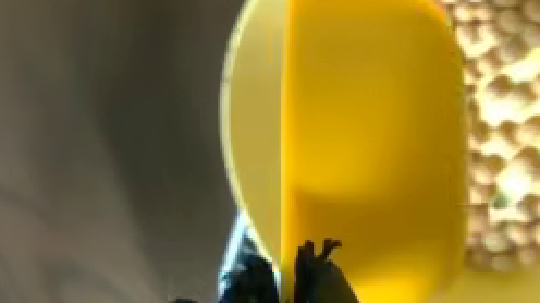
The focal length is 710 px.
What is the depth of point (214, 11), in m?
0.318
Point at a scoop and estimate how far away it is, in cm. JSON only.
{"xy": [371, 53], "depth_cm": 11.8}
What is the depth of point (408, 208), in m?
0.113
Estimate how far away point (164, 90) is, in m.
0.342
